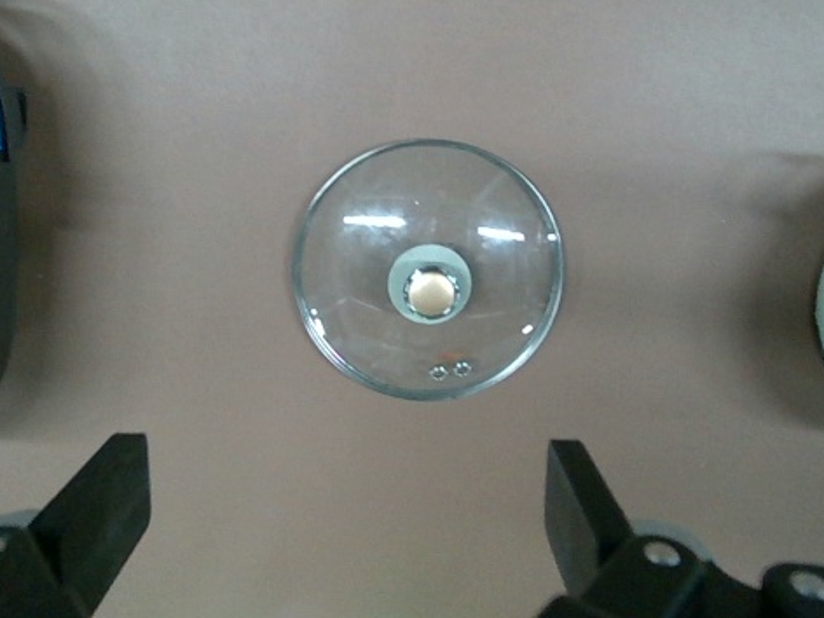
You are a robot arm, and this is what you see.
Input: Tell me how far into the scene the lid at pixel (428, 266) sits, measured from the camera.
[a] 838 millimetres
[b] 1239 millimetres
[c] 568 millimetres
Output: [c] 568 millimetres
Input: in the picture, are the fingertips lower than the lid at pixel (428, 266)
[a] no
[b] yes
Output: [b] yes
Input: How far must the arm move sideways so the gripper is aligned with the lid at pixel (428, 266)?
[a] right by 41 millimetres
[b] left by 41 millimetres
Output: [a] right by 41 millimetres
